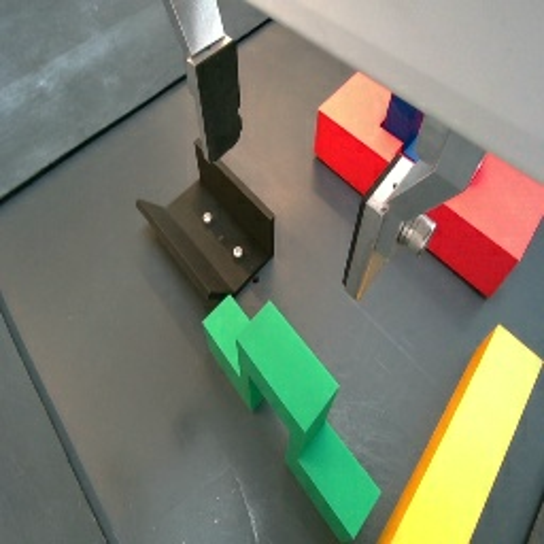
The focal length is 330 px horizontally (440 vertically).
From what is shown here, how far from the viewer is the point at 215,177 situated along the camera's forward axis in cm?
36.4

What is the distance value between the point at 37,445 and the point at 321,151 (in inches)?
14.12

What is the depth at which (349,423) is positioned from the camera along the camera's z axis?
283 mm

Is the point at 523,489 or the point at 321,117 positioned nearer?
the point at 523,489

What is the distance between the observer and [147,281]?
34.5 centimetres

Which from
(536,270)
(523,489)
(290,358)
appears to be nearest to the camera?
(290,358)

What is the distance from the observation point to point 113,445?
0.909 ft

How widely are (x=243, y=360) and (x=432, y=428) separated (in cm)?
17.7

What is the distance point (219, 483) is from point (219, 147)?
7.77 inches

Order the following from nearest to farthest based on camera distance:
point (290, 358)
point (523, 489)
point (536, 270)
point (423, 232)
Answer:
point (423, 232) < point (290, 358) < point (523, 489) < point (536, 270)

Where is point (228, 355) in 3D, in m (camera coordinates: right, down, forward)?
(-0.030, 0.050, 0.263)

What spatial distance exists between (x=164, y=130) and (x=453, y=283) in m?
0.38

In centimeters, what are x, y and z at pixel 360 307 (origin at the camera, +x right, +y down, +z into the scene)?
(9.4, 2.6, 33.1)

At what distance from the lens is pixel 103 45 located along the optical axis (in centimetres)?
43.6

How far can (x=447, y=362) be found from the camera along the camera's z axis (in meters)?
0.31

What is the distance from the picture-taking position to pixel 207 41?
0.15 m

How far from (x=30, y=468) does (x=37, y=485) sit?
12 mm

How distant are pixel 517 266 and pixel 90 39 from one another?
0.55 m

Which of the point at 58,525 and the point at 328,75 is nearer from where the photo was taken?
the point at 58,525

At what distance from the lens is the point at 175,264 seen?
0.35m

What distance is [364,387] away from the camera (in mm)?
296

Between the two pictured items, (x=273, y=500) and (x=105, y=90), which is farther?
(x=105, y=90)

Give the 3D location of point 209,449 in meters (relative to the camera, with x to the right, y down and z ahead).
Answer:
(-0.047, 0.111, 0.275)
